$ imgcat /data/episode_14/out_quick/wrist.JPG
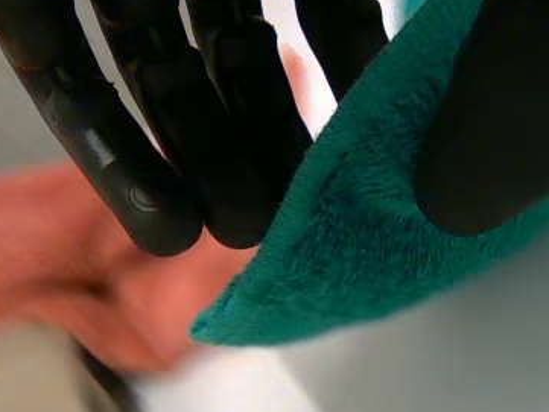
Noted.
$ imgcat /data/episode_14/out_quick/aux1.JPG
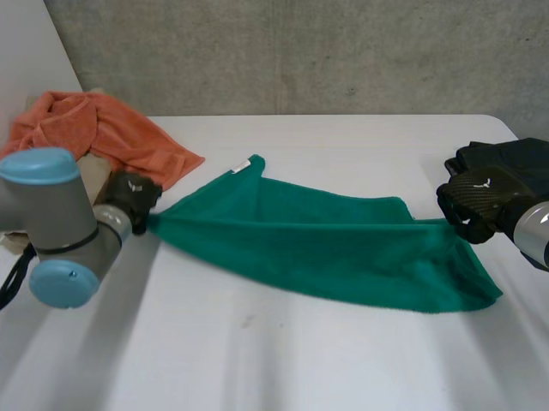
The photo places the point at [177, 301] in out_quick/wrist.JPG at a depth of 0.269 m.
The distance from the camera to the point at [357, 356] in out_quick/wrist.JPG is 0.191 m.
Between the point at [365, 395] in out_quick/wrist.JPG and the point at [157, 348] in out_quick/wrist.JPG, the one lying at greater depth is the point at [157, 348] in out_quick/wrist.JPG.
